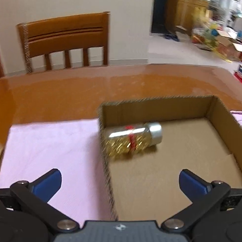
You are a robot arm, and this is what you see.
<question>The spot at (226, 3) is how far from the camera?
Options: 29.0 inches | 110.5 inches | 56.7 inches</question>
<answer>110.5 inches</answer>
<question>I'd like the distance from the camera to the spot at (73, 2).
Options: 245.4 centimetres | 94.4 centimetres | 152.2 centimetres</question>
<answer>152.2 centimetres</answer>
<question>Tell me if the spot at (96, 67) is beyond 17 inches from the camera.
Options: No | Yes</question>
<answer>Yes</answer>
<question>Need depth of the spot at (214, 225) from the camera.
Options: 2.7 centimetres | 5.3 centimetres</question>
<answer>5.3 centimetres</answer>
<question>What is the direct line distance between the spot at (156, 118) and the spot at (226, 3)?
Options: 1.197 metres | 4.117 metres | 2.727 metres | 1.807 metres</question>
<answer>4.117 metres</answer>
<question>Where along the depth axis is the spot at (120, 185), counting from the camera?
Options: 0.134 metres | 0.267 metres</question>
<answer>0.267 metres</answer>
